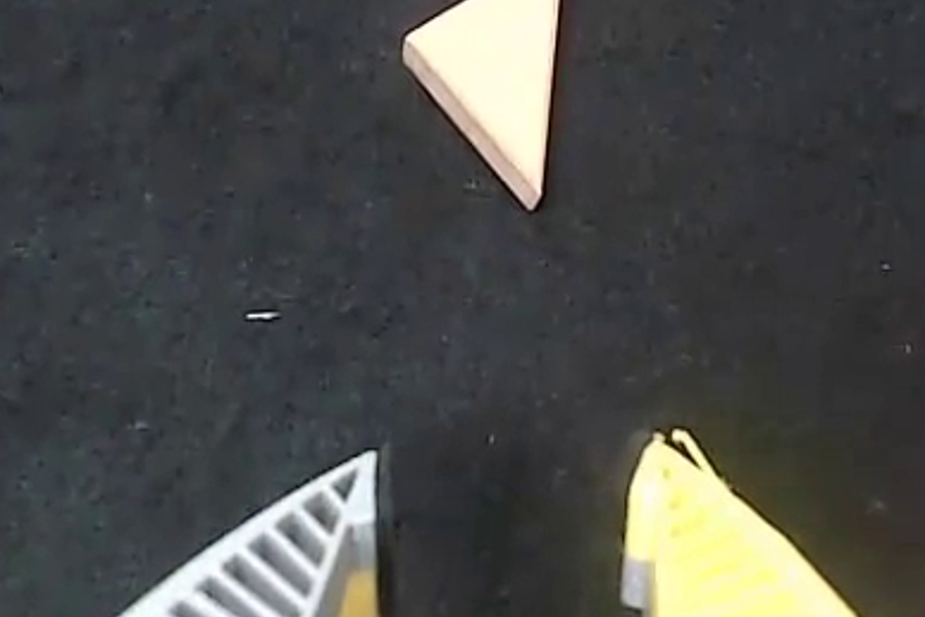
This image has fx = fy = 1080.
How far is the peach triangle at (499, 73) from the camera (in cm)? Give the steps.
Physical size ≈ 2.5 cm
Opposite edges: (406, 65), (554, 78)
Size in pixels = sqrt((554 - 406)^2 + (78 - 65)^2) = 149 px
Depth = focal length * physical size / size in pixels = 1080 * 2.5 / 149 = 18.1 cm
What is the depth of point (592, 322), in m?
0.18
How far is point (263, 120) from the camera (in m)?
0.18
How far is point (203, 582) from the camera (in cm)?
10.7
